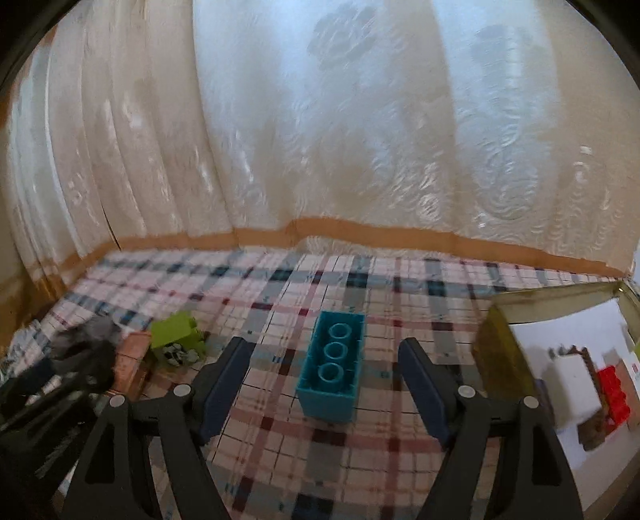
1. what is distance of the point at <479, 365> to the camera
Roughly 6.1 in from the viewpoint.
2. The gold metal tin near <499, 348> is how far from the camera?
I'd say 5.1 in.
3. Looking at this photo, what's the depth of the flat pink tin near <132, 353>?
Its depth is about 6.4 in.
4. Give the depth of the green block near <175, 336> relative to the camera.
6.5 in from the camera.
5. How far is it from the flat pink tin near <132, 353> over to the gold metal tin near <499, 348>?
approx 11.4 in
